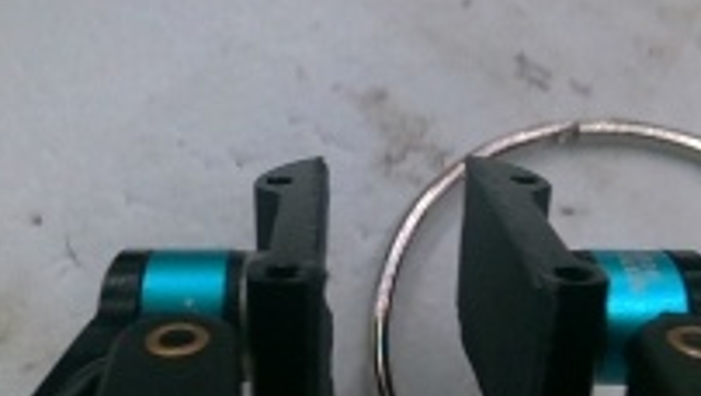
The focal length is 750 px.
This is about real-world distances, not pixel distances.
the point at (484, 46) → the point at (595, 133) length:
3 centimetres
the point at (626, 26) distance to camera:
16 centimetres
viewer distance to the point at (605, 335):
8 centimetres
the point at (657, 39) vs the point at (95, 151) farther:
the point at (657, 39)
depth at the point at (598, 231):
13 centimetres
